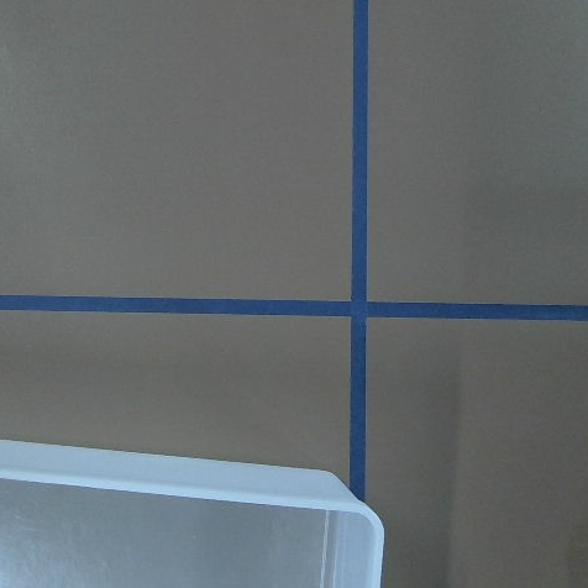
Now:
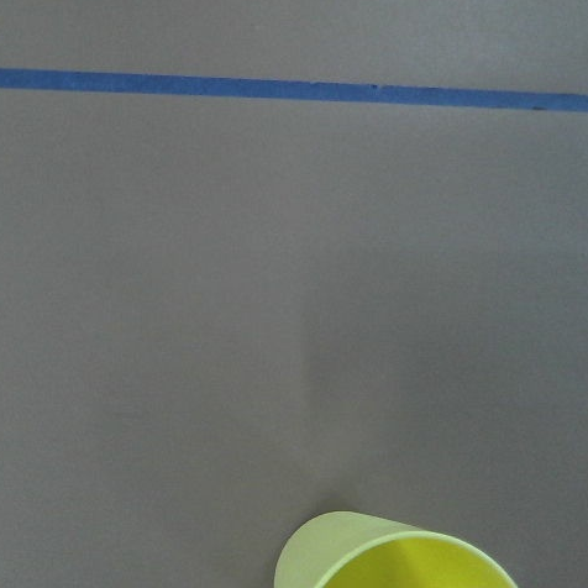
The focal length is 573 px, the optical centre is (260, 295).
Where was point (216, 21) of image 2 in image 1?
out of view
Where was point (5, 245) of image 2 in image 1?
[505, 434]
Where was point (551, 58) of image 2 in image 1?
out of view
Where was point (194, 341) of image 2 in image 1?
out of view
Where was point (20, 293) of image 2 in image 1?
[516, 468]
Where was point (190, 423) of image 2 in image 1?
out of view
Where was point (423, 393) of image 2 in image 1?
out of view
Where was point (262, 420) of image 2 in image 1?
out of view
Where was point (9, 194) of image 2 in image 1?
[505, 398]
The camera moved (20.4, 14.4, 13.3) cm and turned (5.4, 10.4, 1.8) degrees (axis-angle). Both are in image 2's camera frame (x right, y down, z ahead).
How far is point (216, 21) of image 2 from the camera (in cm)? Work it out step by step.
Match in image 1: out of view, so can't triangulate
Estimated depth ≈ 28.1 cm
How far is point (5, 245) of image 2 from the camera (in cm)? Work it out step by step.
Match in image 1: (505, 434)
Lens distortion: small
Corrected for the turn = (505, 434) rotated by (-5.4, -10.4, -1.8) degrees = (399, 477)
Disparity in x = 399 − 5 = 394 px
Pixels from centre = 399 − 260 = 139 px
Depth = (focal length × move right − pixels from centre × move ahead) / disparity = (573 × 20.4 − 139 × 13.3) / 394 = (11689.2 − 1848.7) / 394 = 9840.5 / 394 = 25.0 cm
